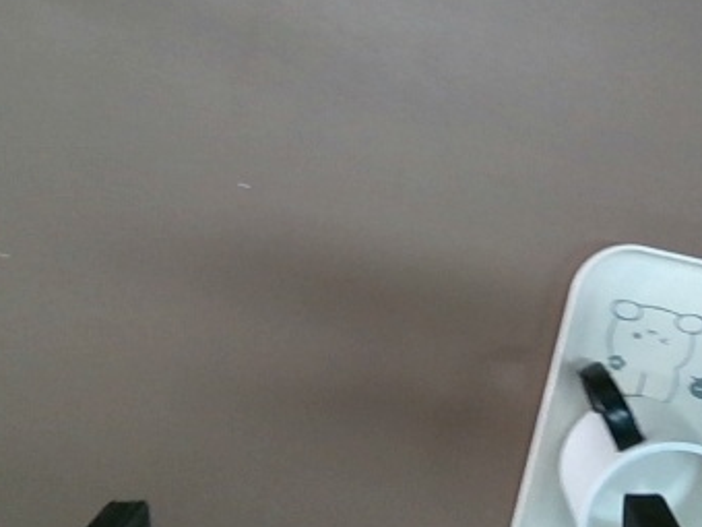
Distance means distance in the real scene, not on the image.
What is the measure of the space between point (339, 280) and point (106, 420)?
0.163 metres

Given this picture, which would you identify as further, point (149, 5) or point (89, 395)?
point (89, 395)

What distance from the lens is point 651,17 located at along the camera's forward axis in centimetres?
44.1

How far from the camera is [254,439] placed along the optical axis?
0.498 m

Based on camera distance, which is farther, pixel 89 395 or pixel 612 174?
pixel 89 395

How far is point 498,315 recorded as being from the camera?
0.477 meters

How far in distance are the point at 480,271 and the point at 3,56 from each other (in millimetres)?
299

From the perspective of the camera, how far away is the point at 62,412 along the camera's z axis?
502mm

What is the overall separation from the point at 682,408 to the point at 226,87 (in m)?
0.335

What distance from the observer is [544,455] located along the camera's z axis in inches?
19.15

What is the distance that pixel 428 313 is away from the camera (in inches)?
18.86

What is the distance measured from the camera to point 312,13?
1.485 feet

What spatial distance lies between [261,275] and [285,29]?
0.143 metres

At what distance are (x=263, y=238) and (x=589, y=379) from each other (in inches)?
7.96

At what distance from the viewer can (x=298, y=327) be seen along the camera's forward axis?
1.591 ft

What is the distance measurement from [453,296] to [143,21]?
0.238m

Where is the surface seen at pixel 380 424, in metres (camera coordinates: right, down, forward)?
(0.019, 0.097, 0.492)

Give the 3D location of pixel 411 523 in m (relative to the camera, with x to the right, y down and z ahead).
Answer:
(0.038, 0.160, 0.502)

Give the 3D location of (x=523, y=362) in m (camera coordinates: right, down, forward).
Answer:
(0.105, 0.060, 0.481)

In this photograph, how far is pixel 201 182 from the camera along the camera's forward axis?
47.3 centimetres

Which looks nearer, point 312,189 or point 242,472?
point 312,189
